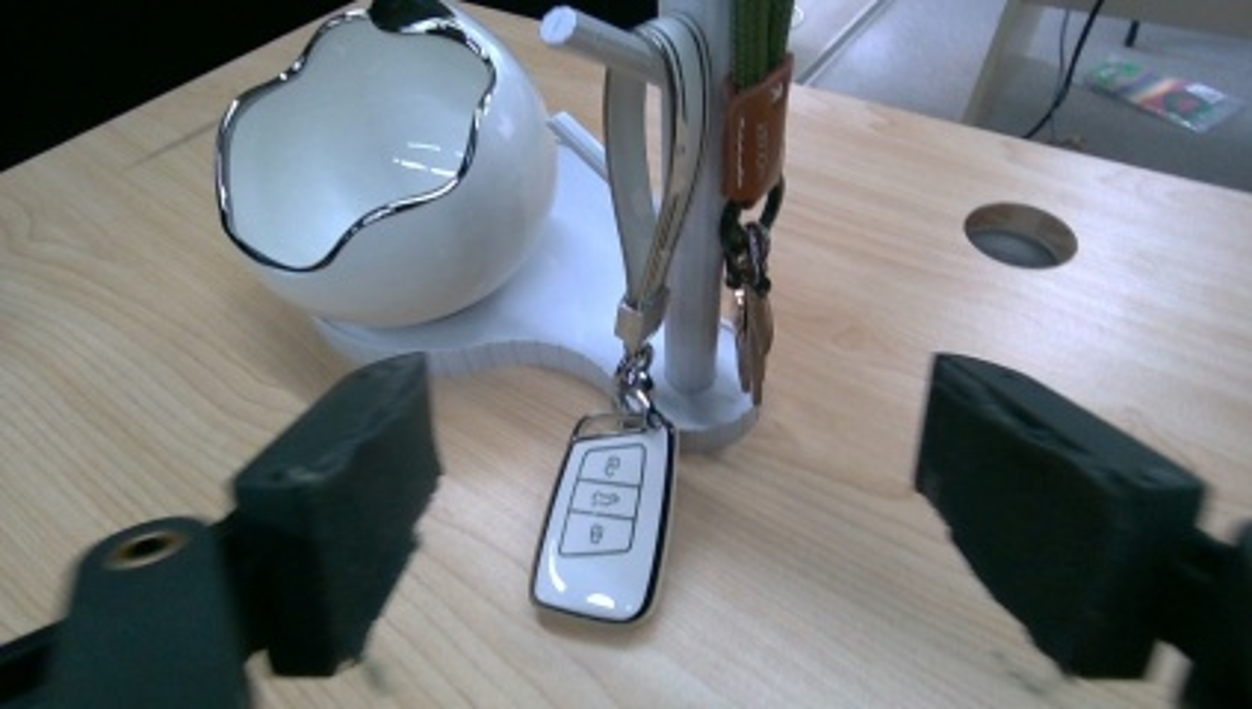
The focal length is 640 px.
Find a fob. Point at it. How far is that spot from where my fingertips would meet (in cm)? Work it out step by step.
Where the fingertips would meet: at (675, 391), depth ≈ 11.2 cm
Fob: at (606, 527), depth ≈ 20.0 cm
Forward = object depth − fingertip depth = 20.0 − 11.2 = 8.8 cm
Right of the fingertips ≈ -1.4 cm
Down from the fingertips ≈ 4.7 cm
Straight-line distance = √(forward² + right² + down²) = √(8.8² + (-1.4)² + 4.7²) = 10.1 cm
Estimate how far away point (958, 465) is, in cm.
8.3
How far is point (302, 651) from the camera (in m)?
0.067
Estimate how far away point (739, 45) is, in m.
0.147
